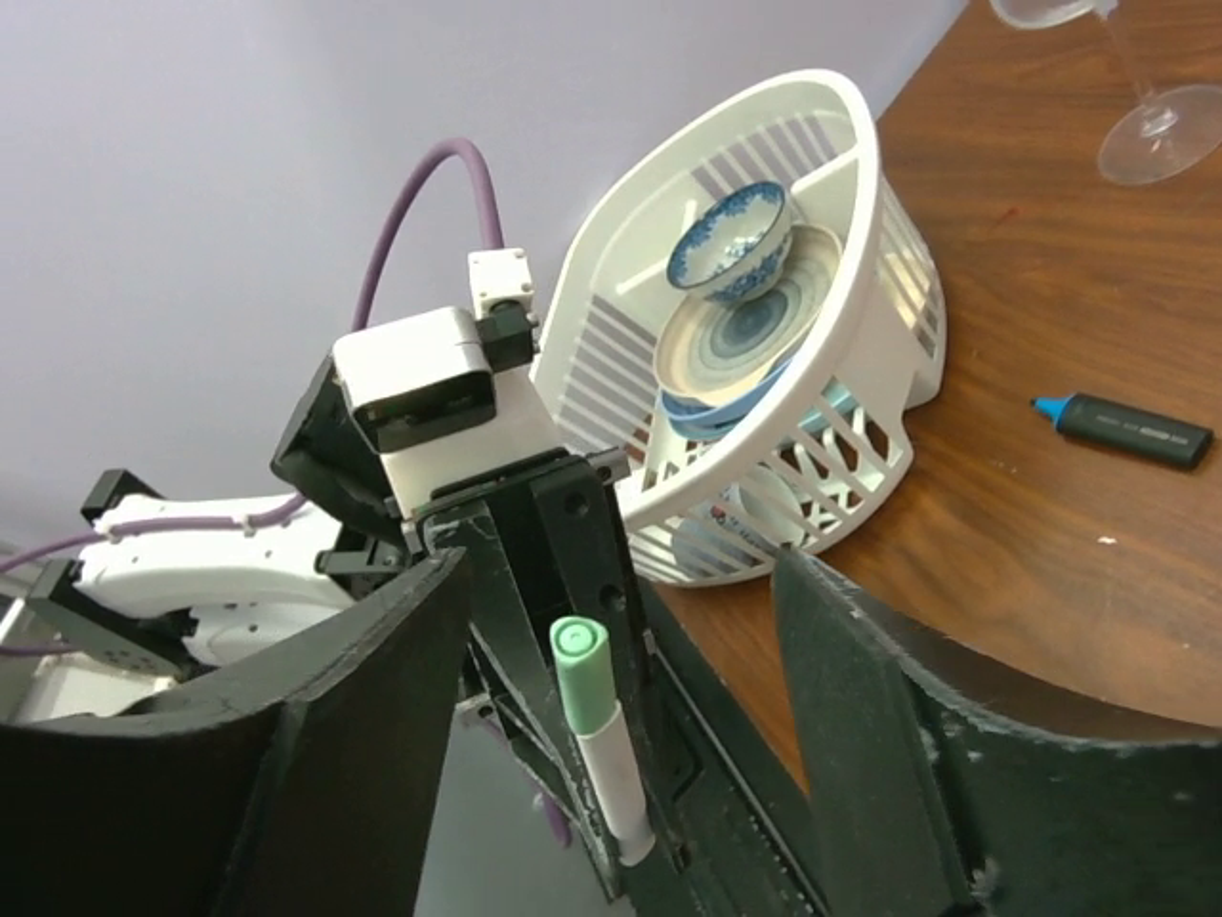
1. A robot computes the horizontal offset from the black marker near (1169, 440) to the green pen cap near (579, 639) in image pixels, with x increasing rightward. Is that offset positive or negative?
negative
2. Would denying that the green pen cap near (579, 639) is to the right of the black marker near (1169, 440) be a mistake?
no
